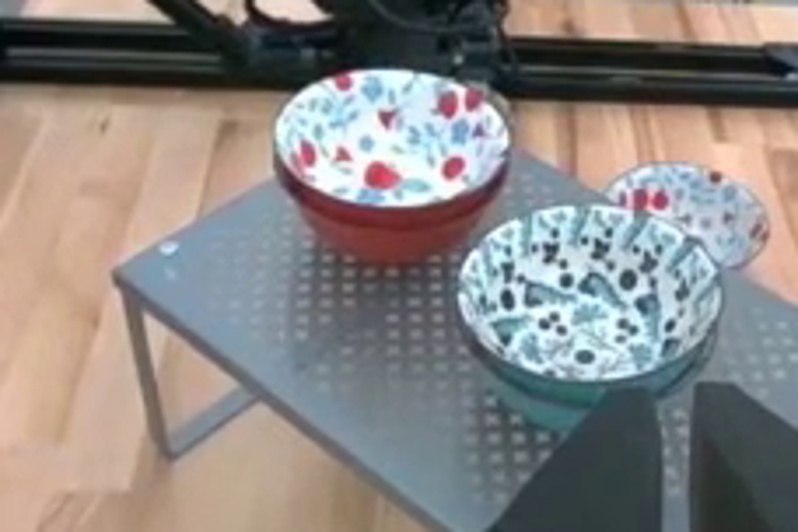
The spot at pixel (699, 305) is 226 mm above the table.
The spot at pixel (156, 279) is 145 mm above the table.
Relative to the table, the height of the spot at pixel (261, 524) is 0 mm.
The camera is 570 mm above the table.
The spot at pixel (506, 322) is 210 mm above the table.
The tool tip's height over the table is 484 mm.
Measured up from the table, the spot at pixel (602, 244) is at 224 mm.
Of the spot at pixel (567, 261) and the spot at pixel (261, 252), the spot at pixel (261, 252) is lower.
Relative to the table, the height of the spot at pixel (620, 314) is 221 mm.
